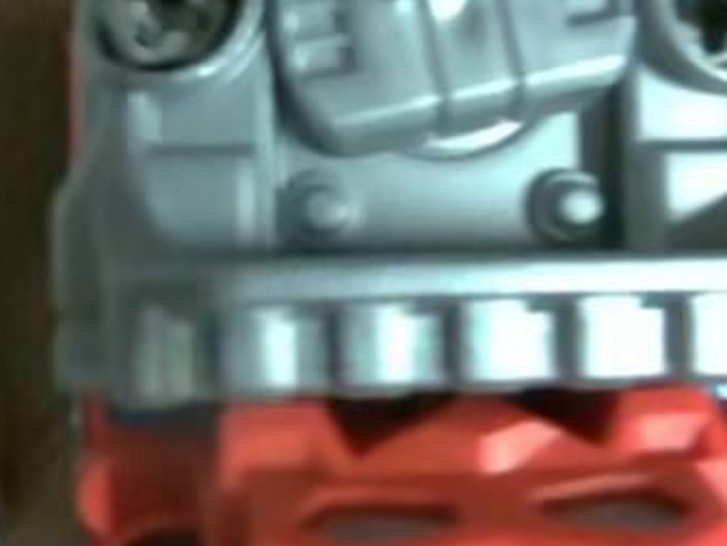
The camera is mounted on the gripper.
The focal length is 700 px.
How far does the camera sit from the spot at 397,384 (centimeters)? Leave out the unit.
4.4

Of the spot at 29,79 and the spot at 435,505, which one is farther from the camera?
spot at 29,79

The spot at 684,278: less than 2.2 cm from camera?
no

